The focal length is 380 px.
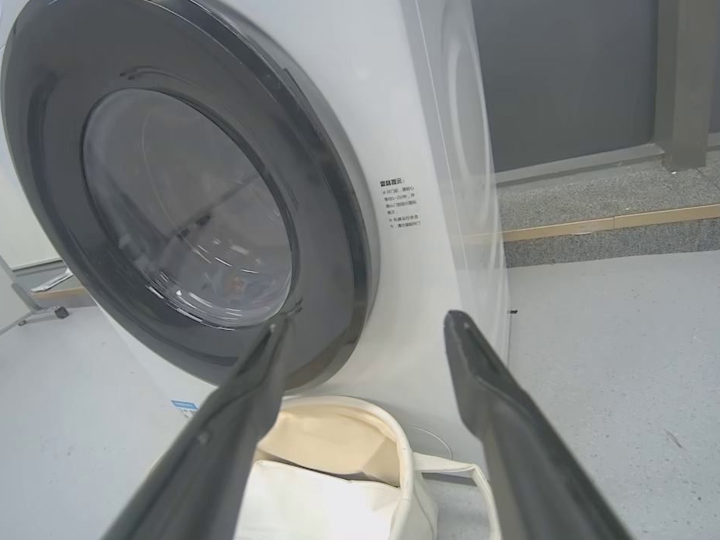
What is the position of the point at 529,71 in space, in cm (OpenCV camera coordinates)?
(49.6, -58.0, 107.9)

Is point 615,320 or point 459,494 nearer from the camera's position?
point 459,494

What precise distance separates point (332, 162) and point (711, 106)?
119.3 cm

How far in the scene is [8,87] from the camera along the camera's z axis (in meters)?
0.412

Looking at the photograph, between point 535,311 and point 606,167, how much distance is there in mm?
585

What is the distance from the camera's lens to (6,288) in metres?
1.731

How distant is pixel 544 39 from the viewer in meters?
1.029

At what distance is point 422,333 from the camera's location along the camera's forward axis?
0.425 meters

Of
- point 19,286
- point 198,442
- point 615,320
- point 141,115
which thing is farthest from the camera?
point 19,286

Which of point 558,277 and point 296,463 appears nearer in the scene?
point 296,463

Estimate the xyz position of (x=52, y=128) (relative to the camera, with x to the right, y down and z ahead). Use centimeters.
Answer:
(-36.4, -16.8, 44.2)

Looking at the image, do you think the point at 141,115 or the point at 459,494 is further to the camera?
the point at 459,494

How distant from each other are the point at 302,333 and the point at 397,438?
0.162 metres

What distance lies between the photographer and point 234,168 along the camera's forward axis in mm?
428

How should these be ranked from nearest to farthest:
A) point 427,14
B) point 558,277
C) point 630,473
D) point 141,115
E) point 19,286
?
1. point 427,14
2. point 141,115
3. point 630,473
4. point 558,277
5. point 19,286

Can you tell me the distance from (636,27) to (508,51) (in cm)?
33.2

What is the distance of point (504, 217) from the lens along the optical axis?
105.7cm

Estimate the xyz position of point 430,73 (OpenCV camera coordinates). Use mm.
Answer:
(61, -171, 326)

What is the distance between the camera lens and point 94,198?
20.08 inches

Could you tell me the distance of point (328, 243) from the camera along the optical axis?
36.3 centimetres

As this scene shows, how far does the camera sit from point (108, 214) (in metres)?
0.526

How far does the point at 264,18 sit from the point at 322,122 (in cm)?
9.9

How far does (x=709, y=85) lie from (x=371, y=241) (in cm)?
110.7
